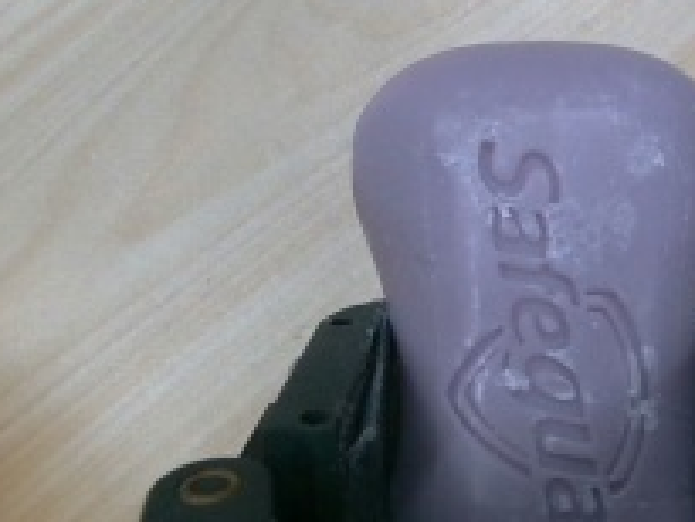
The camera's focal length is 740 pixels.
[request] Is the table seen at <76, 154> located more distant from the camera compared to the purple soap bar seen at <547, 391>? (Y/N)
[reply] Y.
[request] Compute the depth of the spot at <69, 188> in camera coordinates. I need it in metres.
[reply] 0.20 metres.
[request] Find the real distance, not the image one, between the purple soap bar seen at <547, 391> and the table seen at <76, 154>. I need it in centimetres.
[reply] 16 centimetres.
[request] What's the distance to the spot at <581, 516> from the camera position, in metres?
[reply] 0.07 metres.
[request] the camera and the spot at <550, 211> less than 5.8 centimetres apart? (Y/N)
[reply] N.
